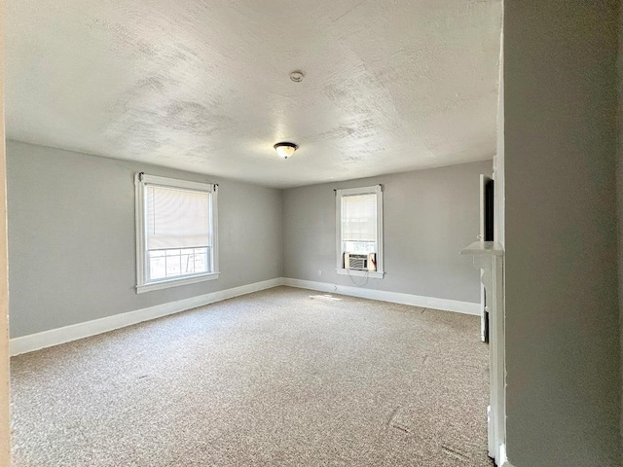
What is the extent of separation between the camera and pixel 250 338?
11.4 feet

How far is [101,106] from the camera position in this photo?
7.55 ft

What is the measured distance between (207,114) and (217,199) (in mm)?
2990

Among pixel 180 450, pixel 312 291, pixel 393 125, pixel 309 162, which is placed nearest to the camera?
pixel 180 450

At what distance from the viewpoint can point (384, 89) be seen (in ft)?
6.76

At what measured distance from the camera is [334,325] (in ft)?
12.9

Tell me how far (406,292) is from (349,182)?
94.0 inches

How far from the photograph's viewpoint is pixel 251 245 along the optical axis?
600 centimetres

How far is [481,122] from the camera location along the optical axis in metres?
2.68

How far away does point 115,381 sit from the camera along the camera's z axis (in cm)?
251

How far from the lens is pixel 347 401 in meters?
2.20

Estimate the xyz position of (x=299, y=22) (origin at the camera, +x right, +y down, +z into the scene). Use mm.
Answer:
(-62, -1079, 1424)

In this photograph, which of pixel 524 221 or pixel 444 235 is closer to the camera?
pixel 524 221

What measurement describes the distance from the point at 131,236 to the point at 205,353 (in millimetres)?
2197

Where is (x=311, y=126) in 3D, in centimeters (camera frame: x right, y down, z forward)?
(0, -105, 273)

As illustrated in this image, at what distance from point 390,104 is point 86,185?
3.87 metres

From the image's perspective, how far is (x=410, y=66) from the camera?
1.78 metres

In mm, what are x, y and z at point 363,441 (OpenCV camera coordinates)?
(334, 1332, 1782)

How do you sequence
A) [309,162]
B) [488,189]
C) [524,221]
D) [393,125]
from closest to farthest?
[524,221]
[393,125]
[488,189]
[309,162]

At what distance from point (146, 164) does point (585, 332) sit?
4.97 meters

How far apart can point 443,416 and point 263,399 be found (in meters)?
1.36

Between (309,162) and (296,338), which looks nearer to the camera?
(296,338)

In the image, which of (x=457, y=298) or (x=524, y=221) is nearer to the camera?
(x=524, y=221)
